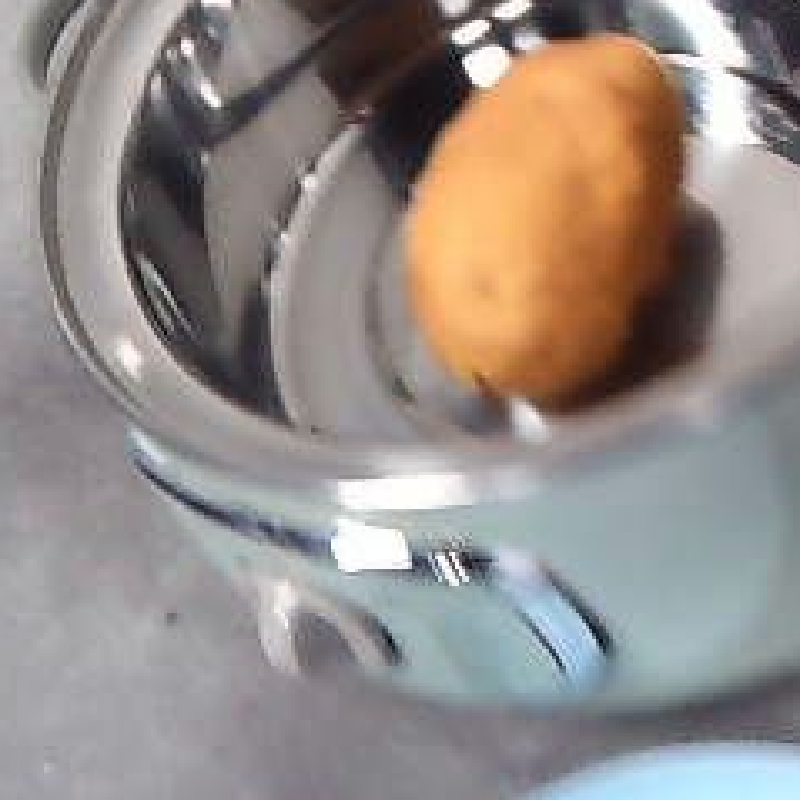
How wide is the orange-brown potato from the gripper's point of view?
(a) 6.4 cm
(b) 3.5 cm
a
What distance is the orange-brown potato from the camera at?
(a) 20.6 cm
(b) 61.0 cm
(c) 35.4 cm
c
